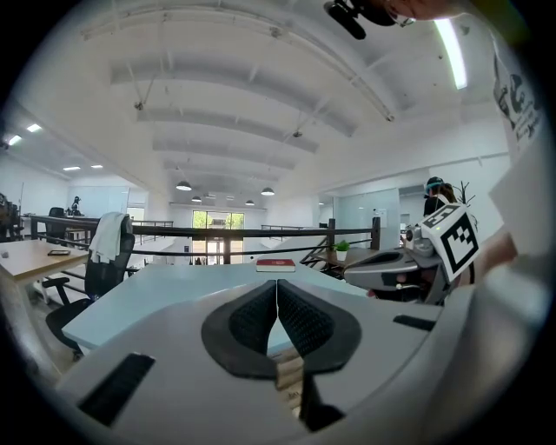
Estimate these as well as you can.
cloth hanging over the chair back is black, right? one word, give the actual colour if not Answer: White
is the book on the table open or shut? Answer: Shut, lying flat
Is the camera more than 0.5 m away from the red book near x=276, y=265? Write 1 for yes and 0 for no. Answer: 1
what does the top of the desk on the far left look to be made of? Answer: Wood or wood laminate
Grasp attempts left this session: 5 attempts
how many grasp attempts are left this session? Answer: 5 attempts
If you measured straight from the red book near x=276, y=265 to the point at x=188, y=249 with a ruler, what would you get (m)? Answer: 7.93
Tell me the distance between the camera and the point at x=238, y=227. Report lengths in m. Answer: 6.91
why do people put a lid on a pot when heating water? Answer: It traps heat so the water boils faster.
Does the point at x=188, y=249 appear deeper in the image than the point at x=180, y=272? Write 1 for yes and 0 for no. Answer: 1
